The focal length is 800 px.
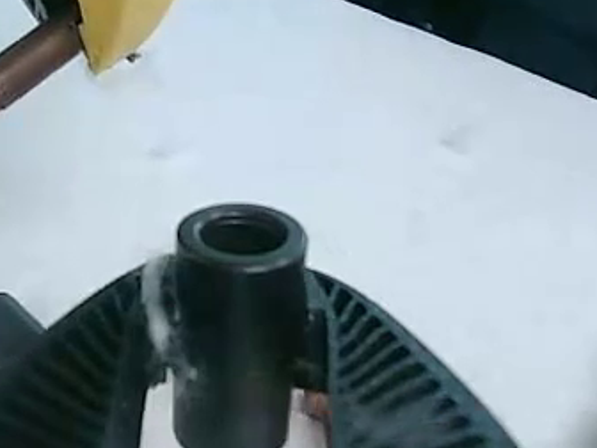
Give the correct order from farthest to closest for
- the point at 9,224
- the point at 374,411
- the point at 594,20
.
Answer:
1. the point at 594,20
2. the point at 9,224
3. the point at 374,411

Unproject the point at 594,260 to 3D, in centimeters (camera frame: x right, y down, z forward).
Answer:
(11.5, 1.4, 32.1)

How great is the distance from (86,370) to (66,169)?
0.228 metres

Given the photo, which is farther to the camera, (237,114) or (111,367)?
(237,114)

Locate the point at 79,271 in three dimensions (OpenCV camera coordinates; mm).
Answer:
(-77, 17, 281)

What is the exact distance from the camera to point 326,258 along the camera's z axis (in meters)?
0.293

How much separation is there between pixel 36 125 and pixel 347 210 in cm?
13.8

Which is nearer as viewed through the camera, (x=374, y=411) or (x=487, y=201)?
(x=374, y=411)

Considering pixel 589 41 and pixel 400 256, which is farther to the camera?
pixel 589 41

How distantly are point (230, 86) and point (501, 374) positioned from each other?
0.178 metres

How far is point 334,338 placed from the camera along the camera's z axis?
0.112 m

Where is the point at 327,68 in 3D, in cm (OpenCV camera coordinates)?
(1.5, -7.7, 39.2)

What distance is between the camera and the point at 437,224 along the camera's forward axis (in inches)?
12.48

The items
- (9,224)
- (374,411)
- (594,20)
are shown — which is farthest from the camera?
(594,20)

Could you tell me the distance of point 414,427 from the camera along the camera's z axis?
95 mm

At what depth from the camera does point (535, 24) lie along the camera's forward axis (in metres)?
0.488

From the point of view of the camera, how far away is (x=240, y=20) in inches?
16.22

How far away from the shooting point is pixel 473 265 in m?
0.304

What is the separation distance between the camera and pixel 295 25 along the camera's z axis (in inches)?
16.50

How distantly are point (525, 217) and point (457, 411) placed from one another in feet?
0.809

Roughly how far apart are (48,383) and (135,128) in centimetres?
24.8

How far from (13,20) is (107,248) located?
7.37 inches

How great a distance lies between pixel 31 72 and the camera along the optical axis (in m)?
0.145
